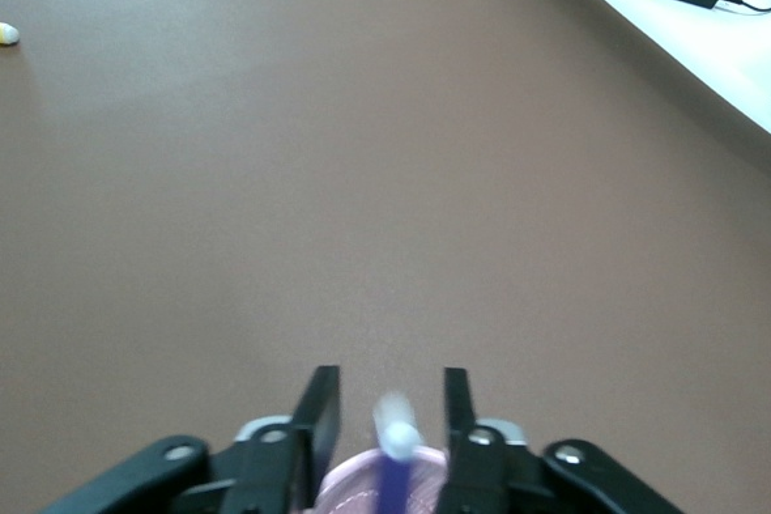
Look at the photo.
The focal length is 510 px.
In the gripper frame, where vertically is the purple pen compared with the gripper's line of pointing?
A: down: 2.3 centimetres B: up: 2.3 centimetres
A
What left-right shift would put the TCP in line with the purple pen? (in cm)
Right: 0.2 centimetres.
